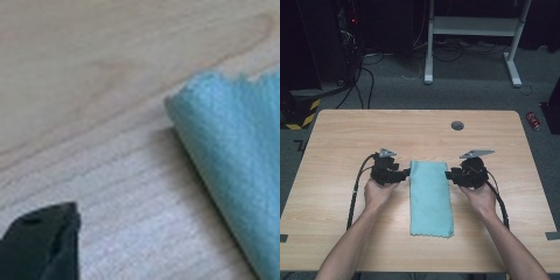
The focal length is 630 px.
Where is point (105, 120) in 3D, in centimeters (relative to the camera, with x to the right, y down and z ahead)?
(-0.8, -0.4, 14.5)

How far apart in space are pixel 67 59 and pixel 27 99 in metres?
0.02

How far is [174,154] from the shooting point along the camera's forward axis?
14.3cm

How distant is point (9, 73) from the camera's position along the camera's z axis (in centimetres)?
14.8

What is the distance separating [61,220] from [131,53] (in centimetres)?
7.7

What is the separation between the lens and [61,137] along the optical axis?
0.459 feet

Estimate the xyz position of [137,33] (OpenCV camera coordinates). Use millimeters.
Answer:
(-1, -27, 164)

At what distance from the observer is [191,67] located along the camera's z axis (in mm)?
160

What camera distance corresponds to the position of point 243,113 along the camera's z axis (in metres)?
0.14

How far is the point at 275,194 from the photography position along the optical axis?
13.5cm

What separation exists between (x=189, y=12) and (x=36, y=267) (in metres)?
0.11

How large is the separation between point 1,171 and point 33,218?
0.146 feet

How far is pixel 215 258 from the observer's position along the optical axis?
5.07 inches

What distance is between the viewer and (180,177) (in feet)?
0.46

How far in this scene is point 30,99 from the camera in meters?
0.14

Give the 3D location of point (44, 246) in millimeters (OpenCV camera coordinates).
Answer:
(-13, 14, 82)
